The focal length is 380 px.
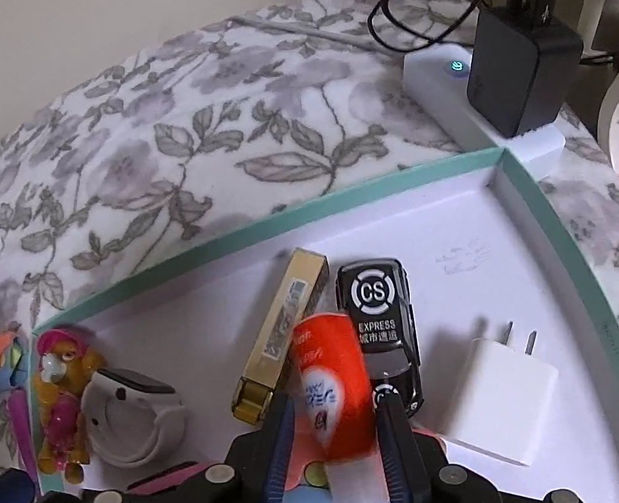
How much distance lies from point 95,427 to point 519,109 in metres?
0.260

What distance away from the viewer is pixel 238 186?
8.96 inches

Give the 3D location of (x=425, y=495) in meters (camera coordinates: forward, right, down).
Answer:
(0.065, 0.024, 0.051)

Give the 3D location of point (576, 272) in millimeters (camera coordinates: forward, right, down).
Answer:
(142, 123, 5)

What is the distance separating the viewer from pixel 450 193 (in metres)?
0.192

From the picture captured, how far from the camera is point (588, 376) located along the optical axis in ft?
0.441

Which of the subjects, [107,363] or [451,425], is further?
[107,363]

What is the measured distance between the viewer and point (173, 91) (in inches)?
11.75

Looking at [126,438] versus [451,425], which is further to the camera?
[126,438]

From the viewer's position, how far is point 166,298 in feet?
0.636

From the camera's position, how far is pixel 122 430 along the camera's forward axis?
0.494 feet

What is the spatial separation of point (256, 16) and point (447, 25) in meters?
0.193

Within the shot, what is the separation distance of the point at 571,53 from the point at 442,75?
0.092 metres

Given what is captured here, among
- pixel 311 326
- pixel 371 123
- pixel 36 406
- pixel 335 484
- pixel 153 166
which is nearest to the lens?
pixel 335 484

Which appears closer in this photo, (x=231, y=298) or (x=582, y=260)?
(x=582, y=260)

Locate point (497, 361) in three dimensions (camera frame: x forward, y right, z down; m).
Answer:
(0.125, 0.071, 0.040)

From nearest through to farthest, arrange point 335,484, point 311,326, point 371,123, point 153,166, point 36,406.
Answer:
point 335,484, point 311,326, point 36,406, point 371,123, point 153,166

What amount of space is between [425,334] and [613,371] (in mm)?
94

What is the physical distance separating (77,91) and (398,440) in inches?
19.01

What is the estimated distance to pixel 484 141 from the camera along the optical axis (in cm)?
18.7

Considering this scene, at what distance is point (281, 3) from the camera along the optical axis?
13.96 inches

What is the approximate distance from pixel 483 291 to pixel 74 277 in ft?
0.834

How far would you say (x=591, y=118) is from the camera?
22.4 cm
